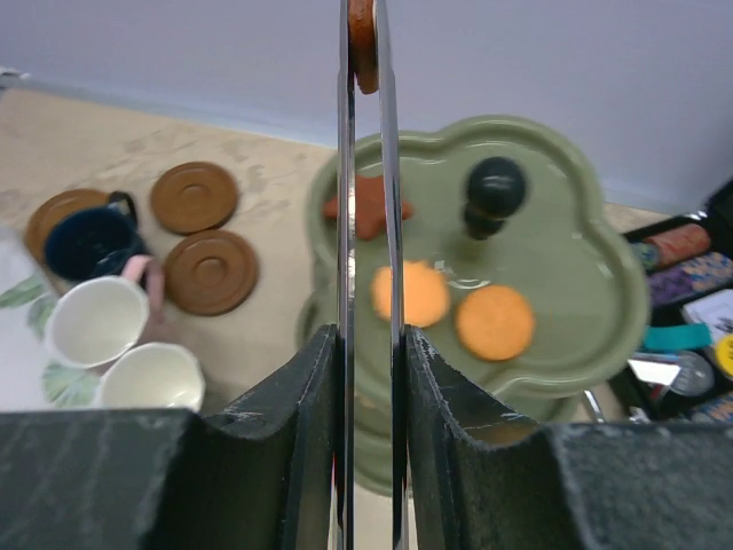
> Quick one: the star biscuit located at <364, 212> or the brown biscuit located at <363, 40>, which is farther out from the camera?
The star biscuit.
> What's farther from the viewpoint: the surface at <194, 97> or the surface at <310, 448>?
The surface at <194, 97>.
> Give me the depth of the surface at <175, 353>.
374 millimetres.
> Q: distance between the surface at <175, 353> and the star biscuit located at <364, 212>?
221 millimetres.
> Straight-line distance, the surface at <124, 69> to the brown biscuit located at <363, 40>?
641 millimetres.
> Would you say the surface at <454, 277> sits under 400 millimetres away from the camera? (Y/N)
Y.
